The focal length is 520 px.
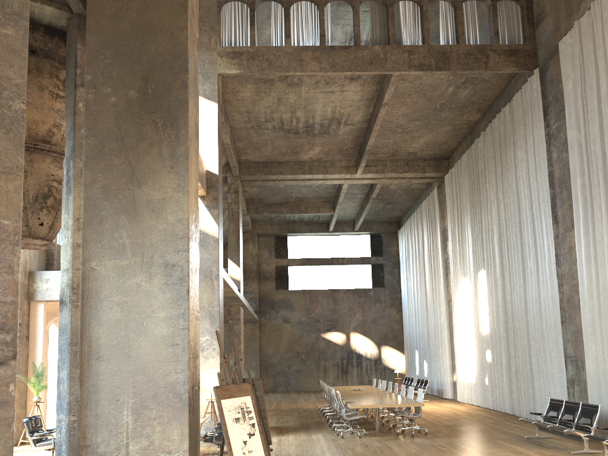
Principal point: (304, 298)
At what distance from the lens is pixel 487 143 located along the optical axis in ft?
52.5

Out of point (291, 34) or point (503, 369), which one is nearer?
point (291, 34)

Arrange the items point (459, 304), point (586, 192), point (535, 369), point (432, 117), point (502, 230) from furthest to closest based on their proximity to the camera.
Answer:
point (459, 304) → point (432, 117) → point (502, 230) → point (535, 369) → point (586, 192)

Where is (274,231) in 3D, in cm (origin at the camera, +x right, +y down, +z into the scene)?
(-164, -373, 2917)

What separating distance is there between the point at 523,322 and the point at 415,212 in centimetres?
1226

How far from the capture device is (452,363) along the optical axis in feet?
67.1

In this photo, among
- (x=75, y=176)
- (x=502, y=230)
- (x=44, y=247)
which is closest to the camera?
(x=75, y=176)

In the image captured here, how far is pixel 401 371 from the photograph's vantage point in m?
28.8

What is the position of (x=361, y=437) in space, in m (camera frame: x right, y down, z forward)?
(1.27, 3.07, 11.53)

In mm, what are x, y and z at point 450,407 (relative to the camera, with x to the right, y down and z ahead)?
(5044, 3738, 17983)

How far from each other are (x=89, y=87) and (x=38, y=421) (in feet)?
21.4

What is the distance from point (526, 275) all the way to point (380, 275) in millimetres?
15919

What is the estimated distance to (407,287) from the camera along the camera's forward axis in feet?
88.6

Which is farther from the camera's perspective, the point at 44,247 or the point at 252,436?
the point at 44,247

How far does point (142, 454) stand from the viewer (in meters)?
5.09

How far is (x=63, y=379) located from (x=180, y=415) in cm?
203

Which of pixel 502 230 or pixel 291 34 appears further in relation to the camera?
pixel 502 230

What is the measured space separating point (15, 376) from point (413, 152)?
17.5 meters

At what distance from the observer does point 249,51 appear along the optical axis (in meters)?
12.9

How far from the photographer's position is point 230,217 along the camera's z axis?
65.1ft

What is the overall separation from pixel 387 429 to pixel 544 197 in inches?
267

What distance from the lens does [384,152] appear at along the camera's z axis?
63.9 feet

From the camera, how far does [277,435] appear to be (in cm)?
1232
